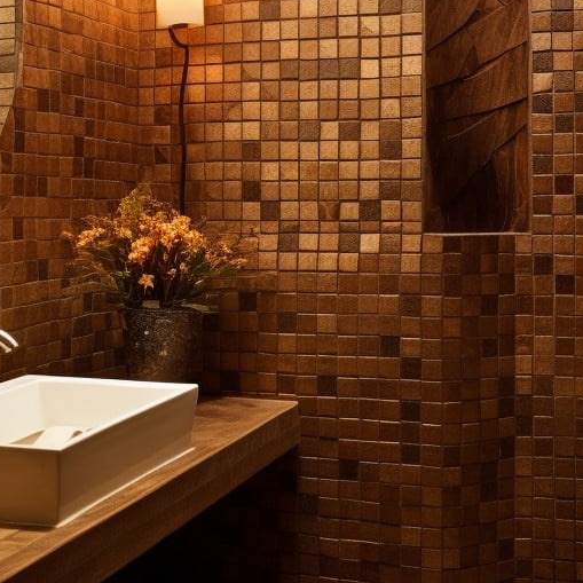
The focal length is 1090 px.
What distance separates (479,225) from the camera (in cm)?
289

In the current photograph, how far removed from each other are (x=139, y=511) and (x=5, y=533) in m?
0.26

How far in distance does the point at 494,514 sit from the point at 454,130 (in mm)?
996

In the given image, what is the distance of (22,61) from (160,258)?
549 millimetres

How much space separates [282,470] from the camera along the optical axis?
9.31 ft

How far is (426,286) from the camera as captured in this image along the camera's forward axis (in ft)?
8.85

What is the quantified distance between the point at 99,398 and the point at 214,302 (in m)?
0.67

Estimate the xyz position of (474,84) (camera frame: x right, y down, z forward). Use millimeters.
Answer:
(478, -541, 2865)

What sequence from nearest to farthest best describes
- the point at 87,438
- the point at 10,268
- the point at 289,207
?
the point at 87,438 < the point at 10,268 < the point at 289,207

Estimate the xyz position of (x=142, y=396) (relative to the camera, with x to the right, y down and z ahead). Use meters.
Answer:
(-0.31, 0.22, 2.23)

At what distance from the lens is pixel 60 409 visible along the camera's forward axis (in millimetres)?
2298

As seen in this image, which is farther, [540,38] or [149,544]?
[540,38]

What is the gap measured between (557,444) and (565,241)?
1.71 feet

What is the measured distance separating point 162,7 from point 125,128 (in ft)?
1.11

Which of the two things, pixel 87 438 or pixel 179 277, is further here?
pixel 179 277

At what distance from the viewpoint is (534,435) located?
9.29 ft

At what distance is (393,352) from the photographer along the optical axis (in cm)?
273

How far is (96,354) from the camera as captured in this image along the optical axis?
2.80 m

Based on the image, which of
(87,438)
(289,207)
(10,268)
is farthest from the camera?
(289,207)

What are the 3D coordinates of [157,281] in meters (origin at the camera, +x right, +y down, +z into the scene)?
(-0.32, -0.02, 2.60)

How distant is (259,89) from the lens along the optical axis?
2.84m

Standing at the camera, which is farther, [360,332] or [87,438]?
[360,332]

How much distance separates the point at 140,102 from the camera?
9.71 ft
